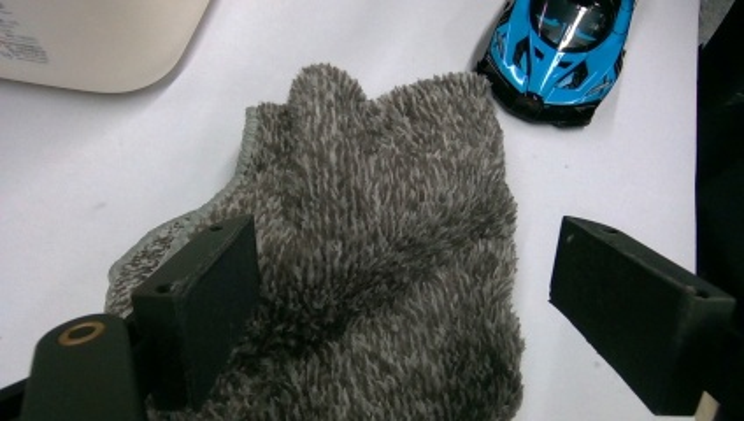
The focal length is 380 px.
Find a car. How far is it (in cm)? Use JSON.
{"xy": [551, 62], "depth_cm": 19.1}
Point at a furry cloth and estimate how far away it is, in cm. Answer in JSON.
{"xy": [383, 339], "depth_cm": 12.1}
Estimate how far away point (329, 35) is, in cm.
21.2
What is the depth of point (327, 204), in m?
0.11
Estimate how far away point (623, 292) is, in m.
0.08
